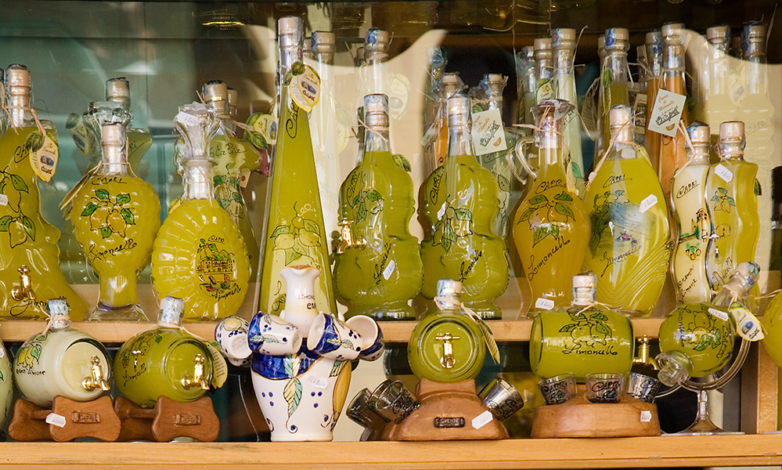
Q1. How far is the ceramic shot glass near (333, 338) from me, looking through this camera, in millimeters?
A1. It's 1454 millimeters away.

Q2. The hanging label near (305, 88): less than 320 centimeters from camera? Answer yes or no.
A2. Yes

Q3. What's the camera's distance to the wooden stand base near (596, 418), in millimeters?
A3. It's roughly 1489 millimeters from the lens.

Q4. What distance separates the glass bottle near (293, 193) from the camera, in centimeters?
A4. Depth: 156.9 centimeters.

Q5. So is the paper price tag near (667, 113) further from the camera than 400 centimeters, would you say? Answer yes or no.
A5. No

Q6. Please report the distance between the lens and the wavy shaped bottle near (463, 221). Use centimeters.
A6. Approximately 159.5 centimeters.

